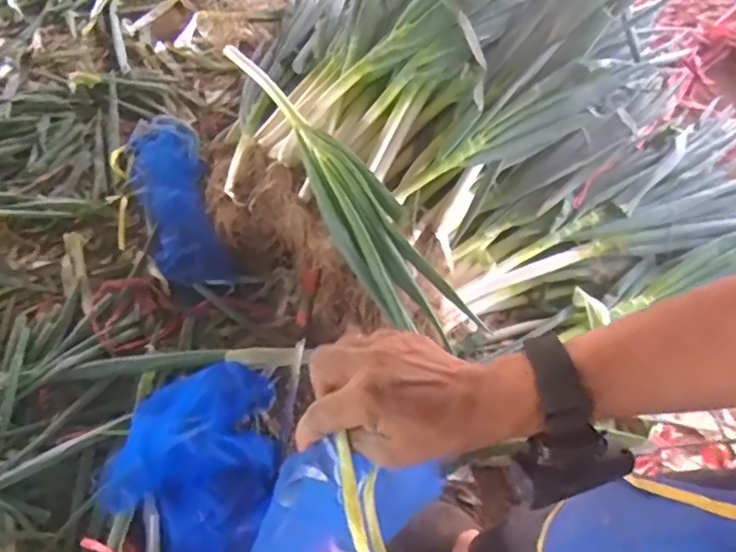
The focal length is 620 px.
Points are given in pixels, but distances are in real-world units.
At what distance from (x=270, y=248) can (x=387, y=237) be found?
0.953 ft

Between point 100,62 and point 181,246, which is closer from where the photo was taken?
point 181,246

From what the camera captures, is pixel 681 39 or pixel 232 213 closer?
pixel 232 213

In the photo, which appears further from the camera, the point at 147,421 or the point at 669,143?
the point at 669,143

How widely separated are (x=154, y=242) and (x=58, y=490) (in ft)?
1.76

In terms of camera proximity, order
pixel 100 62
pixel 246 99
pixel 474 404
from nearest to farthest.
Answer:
1. pixel 474 404
2. pixel 246 99
3. pixel 100 62

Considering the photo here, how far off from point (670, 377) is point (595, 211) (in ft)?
3.19

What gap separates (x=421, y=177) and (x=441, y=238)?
123 millimetres

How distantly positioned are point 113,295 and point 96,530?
472mm

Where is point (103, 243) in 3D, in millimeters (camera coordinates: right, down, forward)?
(-588, -72, 1375)

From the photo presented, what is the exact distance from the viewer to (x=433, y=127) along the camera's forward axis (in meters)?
1.23

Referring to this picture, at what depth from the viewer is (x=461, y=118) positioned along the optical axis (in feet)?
3.93

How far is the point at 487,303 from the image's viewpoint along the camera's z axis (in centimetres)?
125.8

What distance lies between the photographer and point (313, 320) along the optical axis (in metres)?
1.24

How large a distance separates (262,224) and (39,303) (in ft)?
1.66

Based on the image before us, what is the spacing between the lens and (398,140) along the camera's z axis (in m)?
1.23

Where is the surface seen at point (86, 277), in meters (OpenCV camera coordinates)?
(-0.606, 0.003, 1.331)

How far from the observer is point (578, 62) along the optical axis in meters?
1.17

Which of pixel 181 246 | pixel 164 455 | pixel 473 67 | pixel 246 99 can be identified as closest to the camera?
pixel 164 455

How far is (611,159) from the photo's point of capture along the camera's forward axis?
130.6 cm

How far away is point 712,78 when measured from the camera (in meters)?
1.55

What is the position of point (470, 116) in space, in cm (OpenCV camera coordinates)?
(19.5, -30.3, 117.5)

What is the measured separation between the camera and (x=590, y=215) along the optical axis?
4.120 feet
